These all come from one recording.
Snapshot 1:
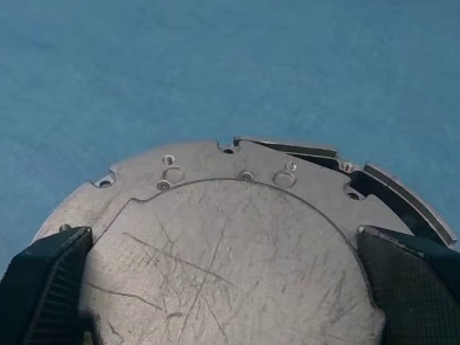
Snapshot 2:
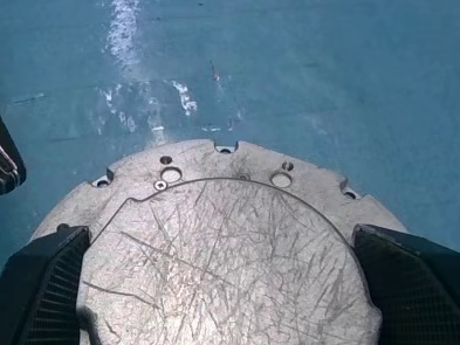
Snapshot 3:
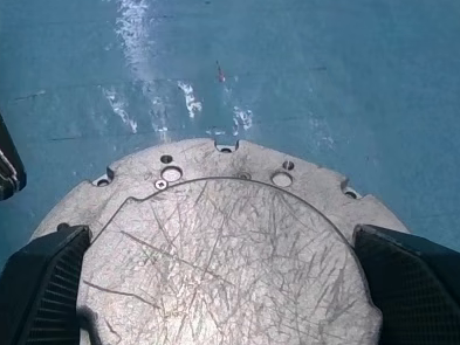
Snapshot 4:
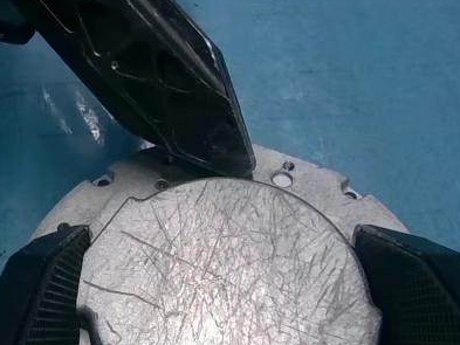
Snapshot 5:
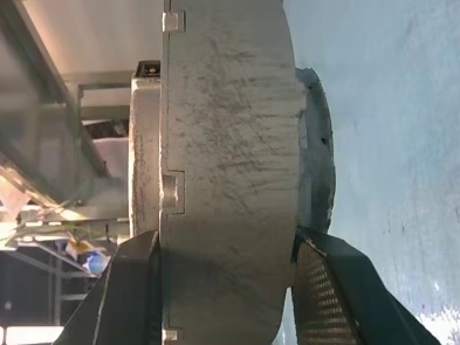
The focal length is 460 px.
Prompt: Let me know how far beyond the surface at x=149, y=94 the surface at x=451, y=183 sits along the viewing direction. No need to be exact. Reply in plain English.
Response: It's 5 inches farther away.

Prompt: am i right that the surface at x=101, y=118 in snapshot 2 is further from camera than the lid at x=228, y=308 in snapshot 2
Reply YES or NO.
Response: YES

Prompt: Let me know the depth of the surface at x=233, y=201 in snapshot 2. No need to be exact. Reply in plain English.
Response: 4 inches or so.

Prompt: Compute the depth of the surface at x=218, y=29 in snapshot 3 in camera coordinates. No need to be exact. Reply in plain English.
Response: Roughly 8 inches.

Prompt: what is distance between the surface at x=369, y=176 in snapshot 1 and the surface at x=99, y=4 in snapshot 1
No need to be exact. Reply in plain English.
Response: Best guess: 5 inches.

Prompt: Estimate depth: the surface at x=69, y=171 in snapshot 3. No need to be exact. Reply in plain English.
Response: Its depth is about 6 inches.

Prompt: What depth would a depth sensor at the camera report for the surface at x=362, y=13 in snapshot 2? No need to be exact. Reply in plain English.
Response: Roughly 9 inches from the viewpoint.

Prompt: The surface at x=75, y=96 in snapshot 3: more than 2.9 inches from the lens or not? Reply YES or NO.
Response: YES

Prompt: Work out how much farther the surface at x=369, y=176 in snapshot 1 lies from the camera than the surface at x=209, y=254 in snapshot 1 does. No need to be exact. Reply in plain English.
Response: by 2 inches

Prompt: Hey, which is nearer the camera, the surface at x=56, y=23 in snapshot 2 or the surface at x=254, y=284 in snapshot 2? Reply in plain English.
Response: It looks like the surface at x=254, y=284 in snapshot 2 is nearer.

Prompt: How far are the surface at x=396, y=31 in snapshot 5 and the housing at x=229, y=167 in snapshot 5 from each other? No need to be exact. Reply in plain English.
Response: I'd say 9 inches.

